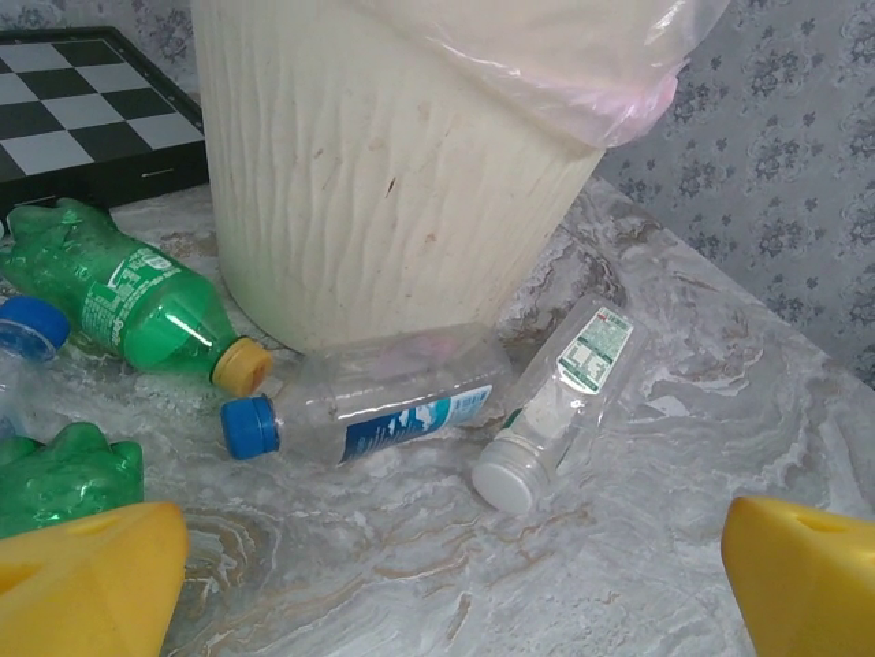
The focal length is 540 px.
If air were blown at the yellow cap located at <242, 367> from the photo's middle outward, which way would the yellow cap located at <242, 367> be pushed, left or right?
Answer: Left.
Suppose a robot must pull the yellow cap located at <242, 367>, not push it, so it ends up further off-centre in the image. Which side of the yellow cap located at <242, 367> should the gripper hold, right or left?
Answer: Left.
